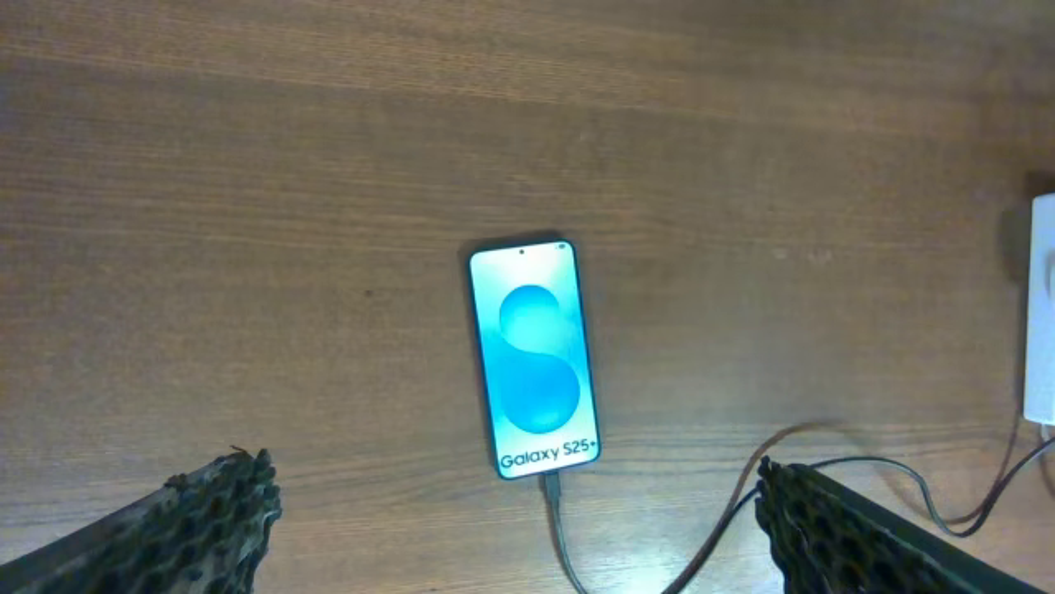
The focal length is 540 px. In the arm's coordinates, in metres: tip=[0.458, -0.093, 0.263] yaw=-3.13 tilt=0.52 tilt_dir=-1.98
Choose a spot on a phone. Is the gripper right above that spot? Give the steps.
Phone: pixel (529, 315)
Where the gripper would land: (431, 354)
Offset right in the image ≈ 0.065 m
Offset up in the image ≈ 0.026 m
Image right, in the arm's axes = (cos(yaw), sin(yaw)) = (cos(-3.13), sin(-3.13)) = (-1.000, -0.012)
Image up, in the arm's axes = (-sin(yaw), cos(yaw)) = (0.012, -1.000)
Move = offset right × image right + offset up × image up = 0.065 × (-1.000, -0.012) + 0.026 × (0.012, -1.000) = (-0.065, -0.027) m
New position = tip + move = (0.458, -0.093) + (-0.065, -0.027) = (0.393, -0.120) m
Length of the move = √((-0.065)² + (-0.027)²) = 0.070 m
Lined up (within 0.02 m)? 0.070 ≥ 0.02, so no
